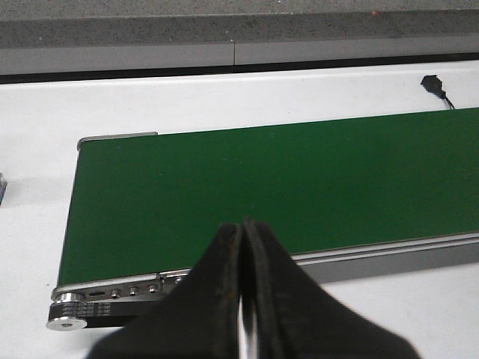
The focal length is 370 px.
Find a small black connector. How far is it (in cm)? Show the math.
Position in the image: (432, 85)
Endpoints: (425, 76), (451, 102)
Size in the image = sqrt((451 - 425)^2 + (102 - 76)^2) = 37 px
Actual size: about 5.3 cm
Depth = focal length * actual size / size in the image = 370 * 5.3 / 37 = 53.0 cm
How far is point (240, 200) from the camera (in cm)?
33.6
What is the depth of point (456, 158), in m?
0.374
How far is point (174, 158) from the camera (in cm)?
36.4
